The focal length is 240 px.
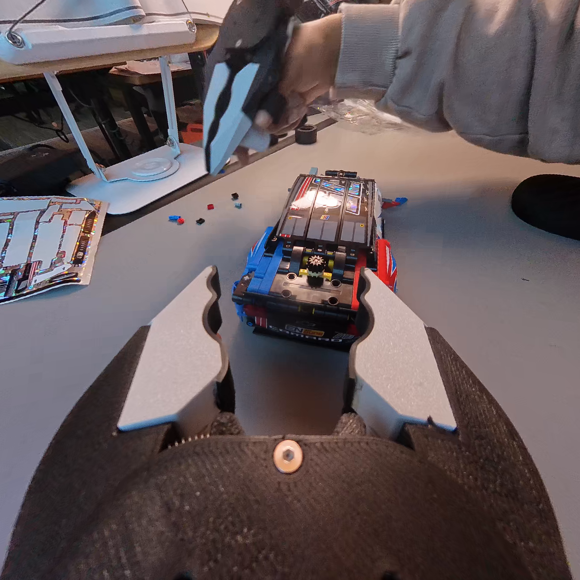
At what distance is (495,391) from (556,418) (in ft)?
0.108

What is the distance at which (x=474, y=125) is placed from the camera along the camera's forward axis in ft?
0.886

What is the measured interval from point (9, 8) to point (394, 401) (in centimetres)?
41.6

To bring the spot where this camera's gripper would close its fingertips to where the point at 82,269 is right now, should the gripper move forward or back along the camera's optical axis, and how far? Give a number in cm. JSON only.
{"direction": "forward", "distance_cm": 9.8}

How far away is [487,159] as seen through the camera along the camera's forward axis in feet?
1.318

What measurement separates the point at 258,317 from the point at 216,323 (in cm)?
7.3

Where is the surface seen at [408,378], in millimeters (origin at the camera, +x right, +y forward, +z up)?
(35, 71, -26)

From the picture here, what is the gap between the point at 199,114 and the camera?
181.0cm

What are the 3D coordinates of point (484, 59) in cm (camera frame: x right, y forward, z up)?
(18.4, 23.1, 21.9)

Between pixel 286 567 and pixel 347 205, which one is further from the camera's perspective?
pixel 347 205

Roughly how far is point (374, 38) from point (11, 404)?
0.439 metres

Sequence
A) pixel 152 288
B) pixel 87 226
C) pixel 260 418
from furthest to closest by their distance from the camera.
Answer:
pixel 87 226 → pixel 152 288 → pixel 260 418

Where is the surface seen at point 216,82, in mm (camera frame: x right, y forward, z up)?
(-73, 240, 204)

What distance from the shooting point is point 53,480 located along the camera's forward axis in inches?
1.95

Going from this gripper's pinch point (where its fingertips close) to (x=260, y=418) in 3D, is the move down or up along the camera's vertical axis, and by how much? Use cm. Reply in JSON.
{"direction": "down", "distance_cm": 9.9}

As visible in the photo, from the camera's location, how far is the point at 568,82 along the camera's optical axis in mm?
218

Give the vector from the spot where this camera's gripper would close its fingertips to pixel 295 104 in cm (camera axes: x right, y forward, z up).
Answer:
(0.6, 11.4, 18.9)

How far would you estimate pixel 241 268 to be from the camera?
25.3 centimetres

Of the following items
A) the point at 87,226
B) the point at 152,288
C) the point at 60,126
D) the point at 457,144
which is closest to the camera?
the point at 152,288

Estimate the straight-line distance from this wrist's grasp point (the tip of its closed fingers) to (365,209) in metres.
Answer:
0.091

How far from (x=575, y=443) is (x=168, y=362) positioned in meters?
0.230

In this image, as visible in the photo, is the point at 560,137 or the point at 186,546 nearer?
the point at 186,546

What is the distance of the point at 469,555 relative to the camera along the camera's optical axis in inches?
1.52

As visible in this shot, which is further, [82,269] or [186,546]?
[82,269]

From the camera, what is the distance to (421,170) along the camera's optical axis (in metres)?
0.386

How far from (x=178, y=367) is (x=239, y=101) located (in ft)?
0.806

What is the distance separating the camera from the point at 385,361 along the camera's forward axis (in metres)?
0.076
